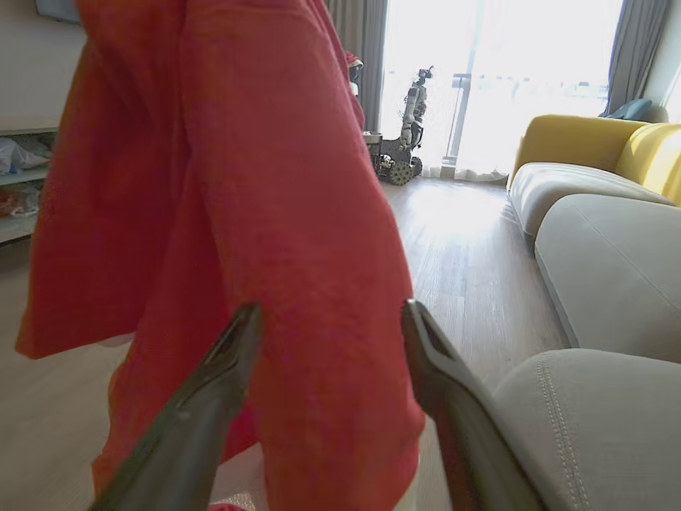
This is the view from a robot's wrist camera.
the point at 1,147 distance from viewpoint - 116.2 centimeters.
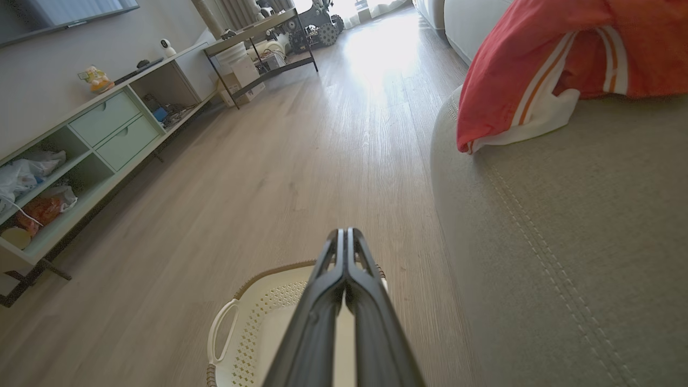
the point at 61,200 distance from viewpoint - 125.3 centimeters.
